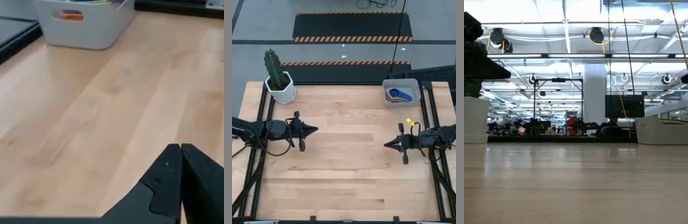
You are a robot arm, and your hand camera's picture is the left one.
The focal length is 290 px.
- the spot at <222, 129> depth from viewpoint (inches): 13
- 3D distance between the basket at <85, 7> and the spot at <206, 206> (inches): 17
- the spot at <27, 19> farther than the spot at <163, 73> by (inches): 105
- the basket at <85, 7> distance to camera (inches): 18
- real distance the spot at <27, 19> to the spot at <37, 29> (inches): 109
